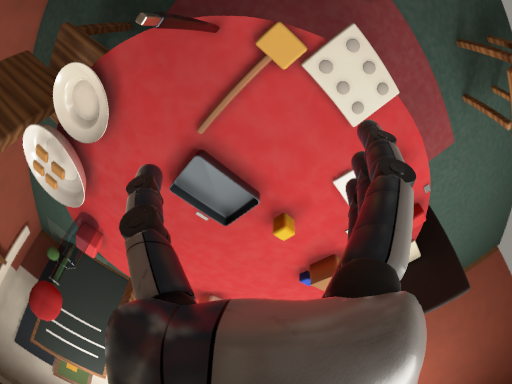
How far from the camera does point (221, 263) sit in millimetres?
651

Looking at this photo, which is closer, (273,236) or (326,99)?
(326,99)

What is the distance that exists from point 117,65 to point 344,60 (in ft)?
1.247

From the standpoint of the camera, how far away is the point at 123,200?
0.490 m

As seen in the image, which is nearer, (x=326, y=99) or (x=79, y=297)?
(x=326, y=99)

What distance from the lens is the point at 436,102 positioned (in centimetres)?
85.6

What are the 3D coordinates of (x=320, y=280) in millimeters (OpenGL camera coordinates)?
(189, -259, -551)

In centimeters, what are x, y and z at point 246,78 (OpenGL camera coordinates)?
(-1.4, 16.8, -27.6)

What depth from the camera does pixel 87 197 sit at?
1.637 ft

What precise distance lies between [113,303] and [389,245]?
12.616ft

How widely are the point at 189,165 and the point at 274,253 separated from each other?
35.3 centimetres

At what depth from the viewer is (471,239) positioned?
69.71 inches

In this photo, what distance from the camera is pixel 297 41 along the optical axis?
231 millimetres

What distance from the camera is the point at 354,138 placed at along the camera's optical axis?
0.338 m

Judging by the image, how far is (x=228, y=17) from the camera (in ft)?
0.732

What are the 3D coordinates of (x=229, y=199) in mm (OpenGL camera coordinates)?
(-58, -16, -454)

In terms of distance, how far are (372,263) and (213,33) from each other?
1.092 ft

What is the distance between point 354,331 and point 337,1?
1159 millimetres

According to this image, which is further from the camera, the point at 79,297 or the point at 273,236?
the point at 79,297

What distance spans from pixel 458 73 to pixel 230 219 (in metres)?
1.579

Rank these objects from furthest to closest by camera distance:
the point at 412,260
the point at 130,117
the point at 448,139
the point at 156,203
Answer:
1. the point at 448,139
2. the point at 412,260
3. the point at 130,117
4. the point at 156,203

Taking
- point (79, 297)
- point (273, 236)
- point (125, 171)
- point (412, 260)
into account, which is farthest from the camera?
point (79, 297)

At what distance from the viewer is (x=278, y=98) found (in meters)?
0.306
